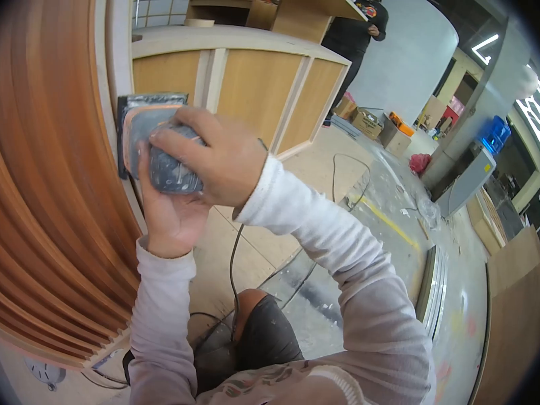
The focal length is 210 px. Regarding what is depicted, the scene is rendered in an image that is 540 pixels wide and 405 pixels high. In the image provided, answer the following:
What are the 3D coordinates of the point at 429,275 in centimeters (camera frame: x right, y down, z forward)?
(112.3, 50.0, 106.5)

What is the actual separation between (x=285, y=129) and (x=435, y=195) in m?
1.95

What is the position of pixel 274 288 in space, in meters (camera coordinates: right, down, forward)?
(0.022, 0.366, 0.838)

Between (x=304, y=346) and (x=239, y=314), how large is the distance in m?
0.43

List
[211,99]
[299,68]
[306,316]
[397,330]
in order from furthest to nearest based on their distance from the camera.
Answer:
[306,316]
[299,68]
[211,99]
[397,330]

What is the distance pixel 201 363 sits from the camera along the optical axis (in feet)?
1.80

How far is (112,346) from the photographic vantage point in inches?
14.00

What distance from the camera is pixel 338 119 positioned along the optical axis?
6.481ft

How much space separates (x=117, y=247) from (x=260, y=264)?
0.59 meters

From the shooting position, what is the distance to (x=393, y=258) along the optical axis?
116.7 centimetres

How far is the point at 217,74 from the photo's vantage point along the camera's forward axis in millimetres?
388

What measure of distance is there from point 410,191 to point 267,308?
1949 millimetres

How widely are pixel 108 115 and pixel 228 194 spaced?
19.2 cm

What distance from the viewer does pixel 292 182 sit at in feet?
0.77

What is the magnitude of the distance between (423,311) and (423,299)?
122mm

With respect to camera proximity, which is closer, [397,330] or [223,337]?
[397,330]

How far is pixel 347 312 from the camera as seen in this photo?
251mm

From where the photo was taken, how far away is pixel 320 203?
0.823 ft

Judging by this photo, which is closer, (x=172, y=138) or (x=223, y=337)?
(x=172, y=138)

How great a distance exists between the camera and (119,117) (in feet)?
0.59

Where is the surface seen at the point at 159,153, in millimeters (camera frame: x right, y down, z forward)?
(-96, -44, 159)

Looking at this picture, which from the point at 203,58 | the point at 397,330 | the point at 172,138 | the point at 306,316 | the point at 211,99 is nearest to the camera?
the point at 172,138
